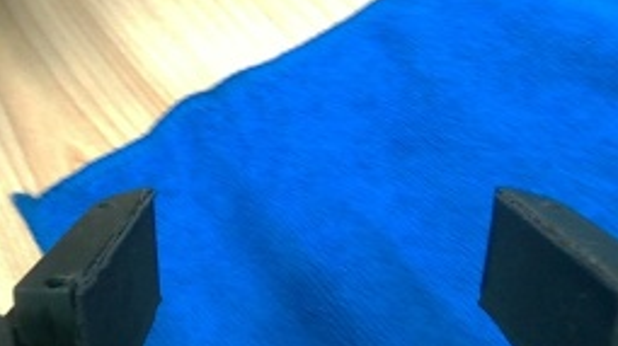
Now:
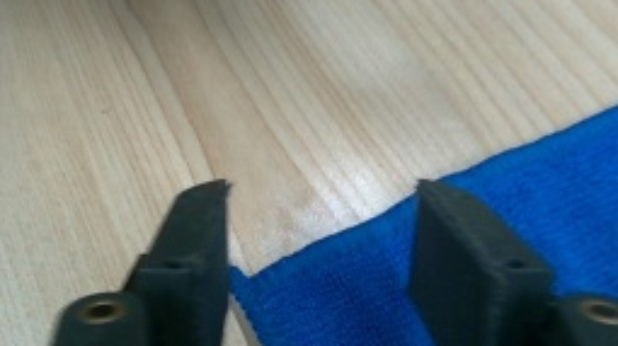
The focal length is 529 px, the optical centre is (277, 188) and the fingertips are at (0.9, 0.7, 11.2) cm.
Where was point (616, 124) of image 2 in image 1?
[341, 35]
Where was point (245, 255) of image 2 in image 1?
[38, 184]
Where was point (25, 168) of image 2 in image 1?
out of view
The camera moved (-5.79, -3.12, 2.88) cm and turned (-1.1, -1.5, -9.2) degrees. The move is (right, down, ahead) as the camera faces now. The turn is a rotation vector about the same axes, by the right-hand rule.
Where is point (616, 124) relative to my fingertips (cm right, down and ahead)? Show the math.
In image 1: (341, 35)
Lens distortion: small
Without the rotation = (341, 35) rotated by (1.1, 1.5, 9.2) degrees = (380, 37)
Disparity in x = 380 - 616 = -236 px
Pixels from centre = 380 - 277 = 103 px
Depth = (focal length * move right - pixels from centre * move ahead) / disparity = (529 * (-5.79) - 103 * 2.88) / (-236) = (-3062.91 - 296.64) / (-236) = -3359.55 / (-236) = 14.2 cm
Right of the camera = (x - centre x) * depth / focal length = (616 - 277) * 14.2 / 529 = 9.1 cm
Down from the camera = (y - centre y) * depth / focal length = (124 - 188) * 14.2 / 529 = -1.7 cm
From the fingertips = (right, down, depth) - fingertips = (9.1, -1.7, 14.2) - (0.9, 0.7, 11.2) = (8.2, -2.4, 3.0) cm
Would the fingertips close on that exact spot? no
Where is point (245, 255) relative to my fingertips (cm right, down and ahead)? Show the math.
In image 1: (38, 184)
Lens distortion: small
Without the rotation = (38, 184) rotated by (1.1, 1.5, 9.2) degrees = (59, 137)
Disparity in x = 59 - 245 = -186 px
Pixels from centre = 59 - 277 = -218 px
Depth = (focal length * move right - pixels from centre * move ahead) / disparity = (529 * (-5.79) - (-218) * 2.88) / (-186) = (-3062.91 - (-627.84)) / (-186) = -2435.07 / (-186) = 13.1 cm
Right of the camera = (x - centre x) * depth / focal length = (245 - 277) * 13.1 / 529 = -0.8 cm
Down from the camera = (y - centre y) * depth / focal length = (255 - 188) * 13.1 / 529 = 1.7 cm
From the fingertips = (right, down, depth) - fingertips = (-0.8, 1.7, 13.1) - (0.9, 0.7, 11.2) = (-1.7, 1.0, 1.9) cm
Would the fingertips close on that exact spot? maybe
